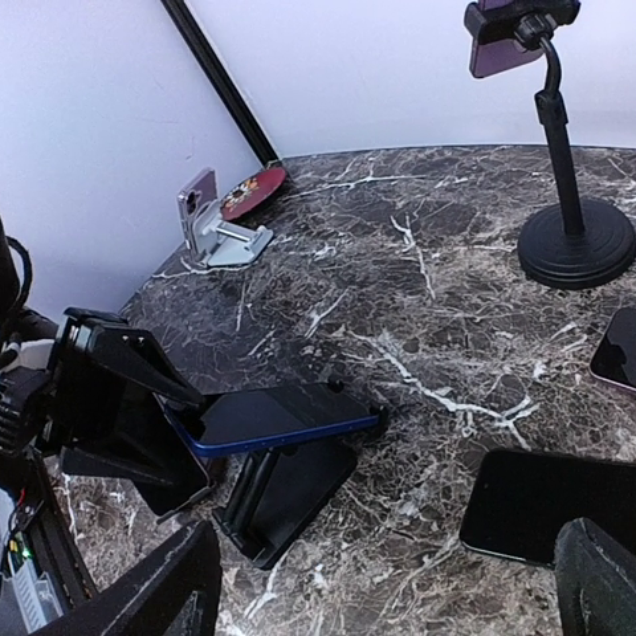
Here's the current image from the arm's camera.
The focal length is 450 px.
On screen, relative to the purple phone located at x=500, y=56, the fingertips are lower.
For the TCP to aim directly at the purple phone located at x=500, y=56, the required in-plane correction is 0.087 metres to the right and 0.140 metres up.
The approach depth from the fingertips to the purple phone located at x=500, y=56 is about 0.300 metres.
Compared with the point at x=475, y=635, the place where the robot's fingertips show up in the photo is higher.
